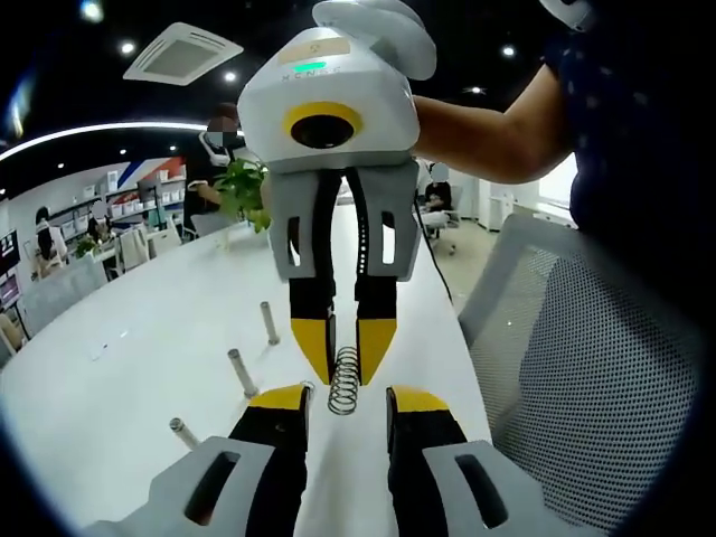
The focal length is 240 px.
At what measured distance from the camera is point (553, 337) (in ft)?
0.527

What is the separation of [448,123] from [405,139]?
0.155 metres

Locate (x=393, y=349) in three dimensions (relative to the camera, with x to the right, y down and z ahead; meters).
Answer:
(0.046, 0.085, 0.265)

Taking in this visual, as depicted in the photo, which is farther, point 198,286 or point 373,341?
point 198,286

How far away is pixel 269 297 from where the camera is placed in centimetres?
41.0

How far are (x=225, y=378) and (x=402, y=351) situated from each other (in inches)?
8.13

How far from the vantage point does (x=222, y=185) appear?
684 mm

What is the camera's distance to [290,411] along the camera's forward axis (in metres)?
0.081

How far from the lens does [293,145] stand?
0.085 meters

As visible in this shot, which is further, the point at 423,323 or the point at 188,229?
the point at 188,229

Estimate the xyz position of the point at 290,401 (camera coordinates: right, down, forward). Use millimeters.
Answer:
(-27, 53, 88)

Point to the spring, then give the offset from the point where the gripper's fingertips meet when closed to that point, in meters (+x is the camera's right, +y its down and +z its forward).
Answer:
[344,380], offset (-0.009, 0.003, 0.015)

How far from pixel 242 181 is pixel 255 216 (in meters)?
0.128

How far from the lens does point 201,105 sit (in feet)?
8.741

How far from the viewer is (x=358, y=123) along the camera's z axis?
70 mm

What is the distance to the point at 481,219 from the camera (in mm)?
4320

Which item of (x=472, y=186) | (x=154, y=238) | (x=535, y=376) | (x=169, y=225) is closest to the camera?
(x=535, y=376)

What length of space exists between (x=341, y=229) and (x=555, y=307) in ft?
2.706
